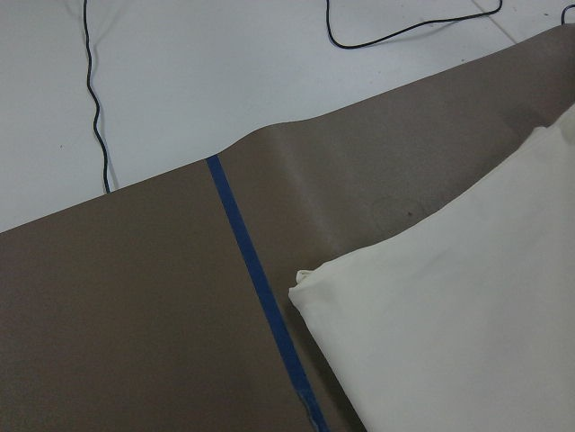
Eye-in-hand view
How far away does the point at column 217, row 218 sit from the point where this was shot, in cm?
Roughly 32.1 cm from the viewpoint.
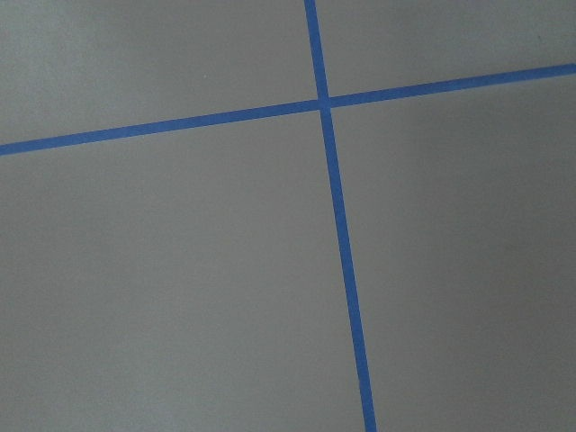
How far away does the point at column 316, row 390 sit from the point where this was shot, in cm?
Roughly 37.1 cm from the viewpoint.
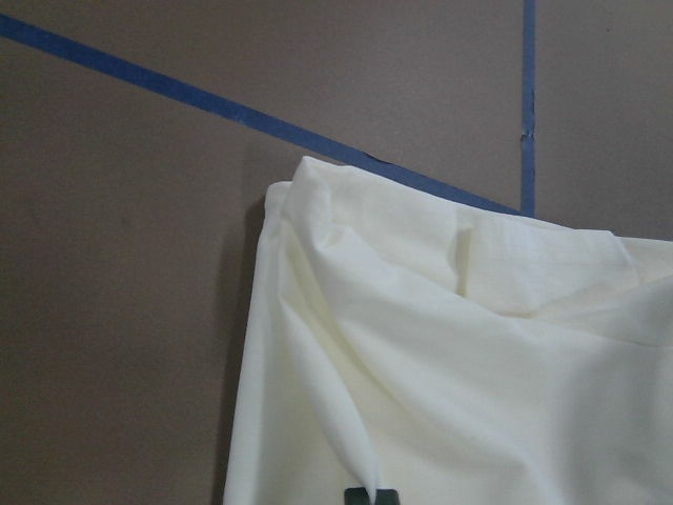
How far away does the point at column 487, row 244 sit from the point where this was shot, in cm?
Roughly 24.8 cm from the viewpoint.
